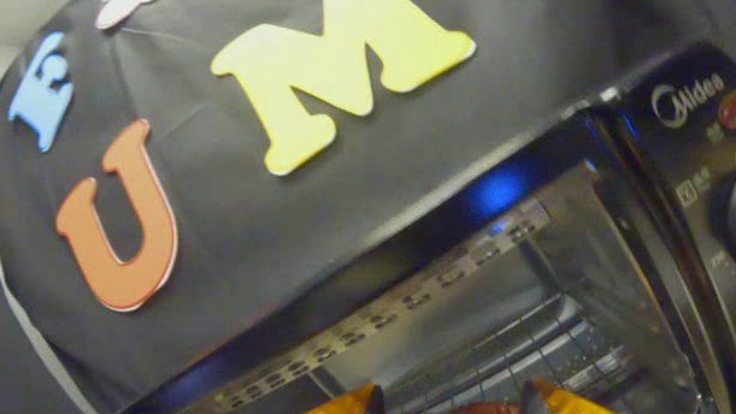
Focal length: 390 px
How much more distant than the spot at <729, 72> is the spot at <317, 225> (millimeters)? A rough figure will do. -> 438 mm
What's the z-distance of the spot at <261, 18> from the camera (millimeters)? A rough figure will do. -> 573 mm
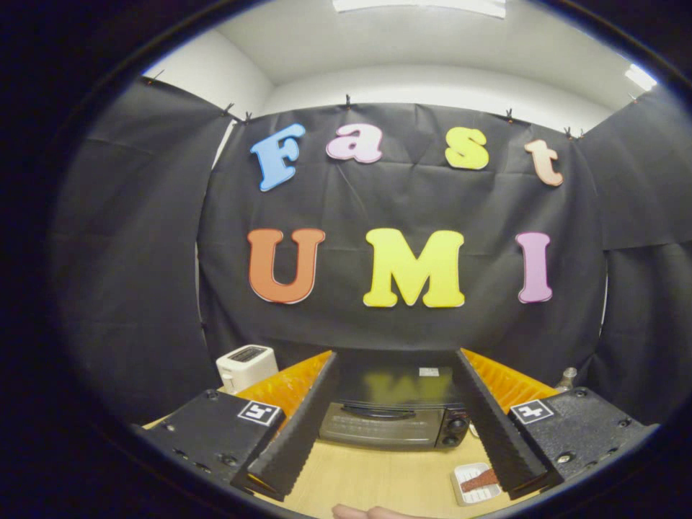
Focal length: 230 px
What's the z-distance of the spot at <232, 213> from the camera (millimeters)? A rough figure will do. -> 875 mm
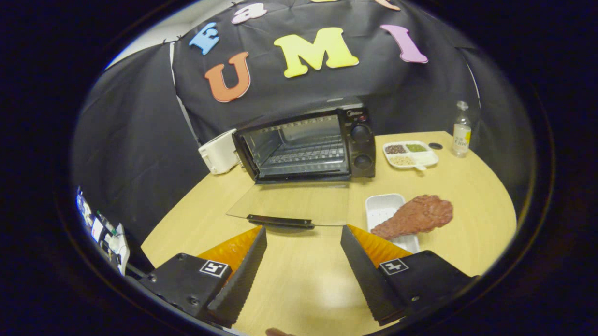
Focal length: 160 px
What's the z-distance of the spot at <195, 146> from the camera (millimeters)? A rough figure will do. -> 863 mm
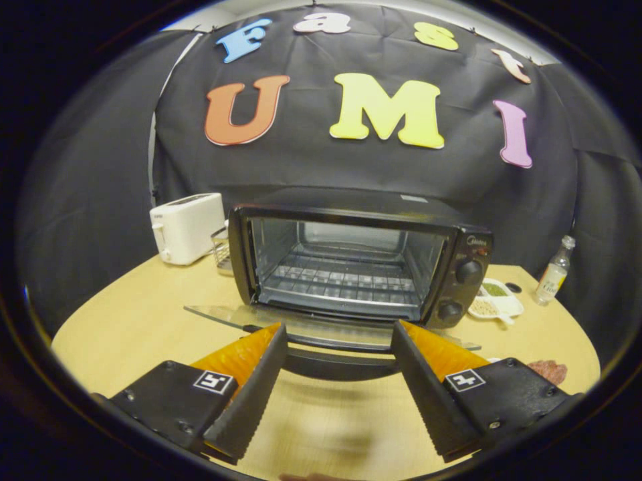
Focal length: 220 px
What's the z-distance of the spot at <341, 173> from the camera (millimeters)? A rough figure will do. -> 586 mm
